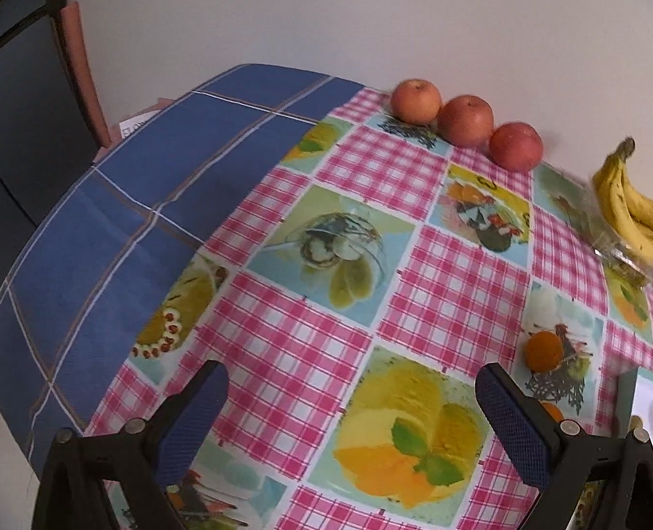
Input: Which is further into the scene, the surface at (178, 378) or the surface at (373, 240)?
Output: the surface at (373, 240)
Input: Tell me how far into the scene the worktop at (117, 226) sits, measured from the camera. (Unit: centimetres)
Output: 26.9 cm
Input: How much distance lies between the surface at (178, 378) and the worktop at (117, 226), point to point? (Unit: centimetres)
Output: 19.0 cm
